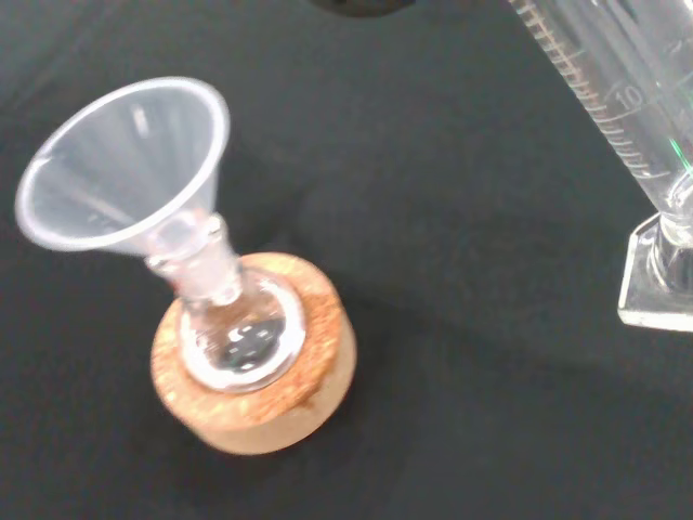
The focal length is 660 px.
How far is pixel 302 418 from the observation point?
0.26 m

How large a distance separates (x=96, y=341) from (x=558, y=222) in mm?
226

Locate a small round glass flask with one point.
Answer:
(233,330)

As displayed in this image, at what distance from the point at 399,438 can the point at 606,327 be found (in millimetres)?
96

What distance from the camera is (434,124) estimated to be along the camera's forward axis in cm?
35.9

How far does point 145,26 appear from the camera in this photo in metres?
0.47

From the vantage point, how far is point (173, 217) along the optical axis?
0.20 metres

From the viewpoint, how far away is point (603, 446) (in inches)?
9.67

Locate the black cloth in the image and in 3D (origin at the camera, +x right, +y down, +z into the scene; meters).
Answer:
[455,163], at (0.054, -0.050, 0.340)

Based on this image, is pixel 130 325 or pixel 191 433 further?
pixel 130 325

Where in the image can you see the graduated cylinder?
(639,130)

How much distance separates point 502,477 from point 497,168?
0.15m

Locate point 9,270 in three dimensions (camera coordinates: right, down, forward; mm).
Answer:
(-184, 5, 362)

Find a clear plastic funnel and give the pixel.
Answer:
[128, 169]

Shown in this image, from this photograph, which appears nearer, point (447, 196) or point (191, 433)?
point (191, 433)

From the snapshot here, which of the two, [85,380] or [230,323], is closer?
[230,323]

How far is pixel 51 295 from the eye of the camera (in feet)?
1.13

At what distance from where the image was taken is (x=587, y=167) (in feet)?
1.05

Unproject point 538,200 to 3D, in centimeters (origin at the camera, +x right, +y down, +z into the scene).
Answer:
(9.0, -2.9, 31.5)

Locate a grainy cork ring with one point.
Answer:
[265,406]

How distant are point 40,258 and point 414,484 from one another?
0.781 ft

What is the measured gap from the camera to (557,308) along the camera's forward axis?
281 mm
